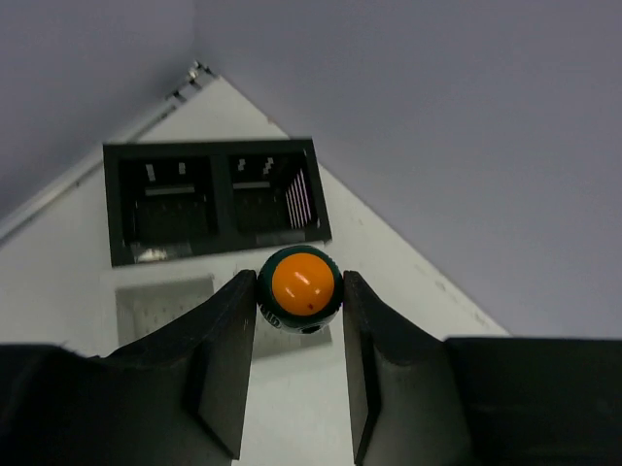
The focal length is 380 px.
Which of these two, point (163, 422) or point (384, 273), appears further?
point (384, 273)

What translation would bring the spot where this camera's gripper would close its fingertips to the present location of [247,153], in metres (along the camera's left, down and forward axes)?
(0.056, -0.095, 0.205)

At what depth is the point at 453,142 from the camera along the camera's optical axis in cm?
36.9

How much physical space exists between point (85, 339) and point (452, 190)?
1.376 ft

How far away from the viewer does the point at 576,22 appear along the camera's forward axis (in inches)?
9.56

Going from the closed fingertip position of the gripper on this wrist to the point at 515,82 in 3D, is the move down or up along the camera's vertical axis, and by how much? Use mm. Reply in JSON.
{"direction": "up", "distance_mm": 138}

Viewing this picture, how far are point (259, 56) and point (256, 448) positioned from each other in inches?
17.42

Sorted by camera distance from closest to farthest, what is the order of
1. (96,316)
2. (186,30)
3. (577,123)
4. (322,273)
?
(322,273)
(577,123)
(96,316)
(186,30)

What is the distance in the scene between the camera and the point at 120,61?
40.3 cm

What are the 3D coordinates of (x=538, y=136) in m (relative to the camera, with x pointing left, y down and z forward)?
(-0.187, -0.084, 0.312)

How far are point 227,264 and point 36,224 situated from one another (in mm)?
243

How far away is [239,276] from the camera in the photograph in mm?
139

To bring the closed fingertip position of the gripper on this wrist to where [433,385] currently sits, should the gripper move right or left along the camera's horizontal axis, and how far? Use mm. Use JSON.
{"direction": "right", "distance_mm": 19}

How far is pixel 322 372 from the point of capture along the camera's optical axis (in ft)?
1.477

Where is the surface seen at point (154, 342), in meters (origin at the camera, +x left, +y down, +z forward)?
(0.034, 0.022, 0.080)

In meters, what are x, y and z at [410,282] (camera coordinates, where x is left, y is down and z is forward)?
(-0.132, 0.060, 0.518)

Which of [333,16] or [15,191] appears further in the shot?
[15,191]

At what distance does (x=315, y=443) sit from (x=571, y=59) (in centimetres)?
43.1

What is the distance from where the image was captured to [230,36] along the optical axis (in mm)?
450

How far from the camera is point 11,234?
40.0 centimetres

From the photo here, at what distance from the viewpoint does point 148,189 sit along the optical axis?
1.300 feet

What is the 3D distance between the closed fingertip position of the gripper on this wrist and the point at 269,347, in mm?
311

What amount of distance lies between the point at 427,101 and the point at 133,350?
34.8 cm

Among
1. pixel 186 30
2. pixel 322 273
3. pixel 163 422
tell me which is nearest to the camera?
pixel 163 422

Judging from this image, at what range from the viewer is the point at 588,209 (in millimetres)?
332

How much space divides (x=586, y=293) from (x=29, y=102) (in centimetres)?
58.5

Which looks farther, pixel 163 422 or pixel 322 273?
pixel 322 273
